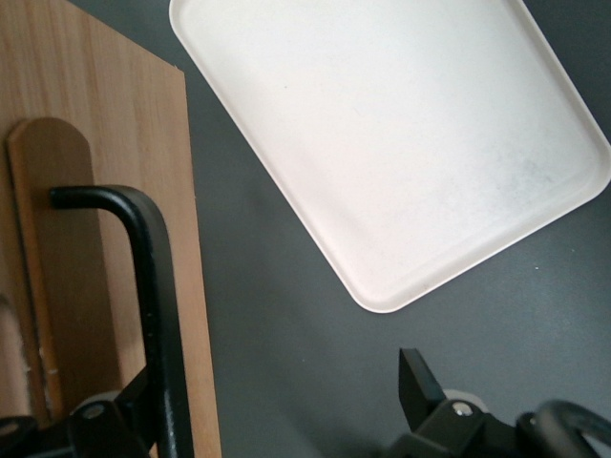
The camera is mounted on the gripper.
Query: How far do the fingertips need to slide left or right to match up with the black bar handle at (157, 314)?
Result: Approximately 1.4 in to the left.
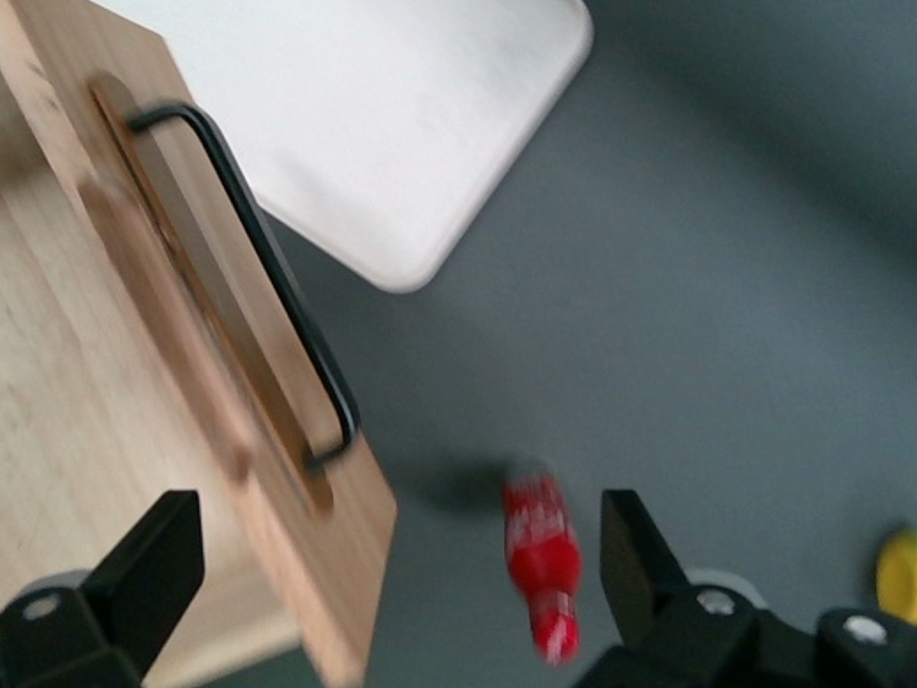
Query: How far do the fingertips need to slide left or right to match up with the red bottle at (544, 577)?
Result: Approximately 3.0 in to the right.
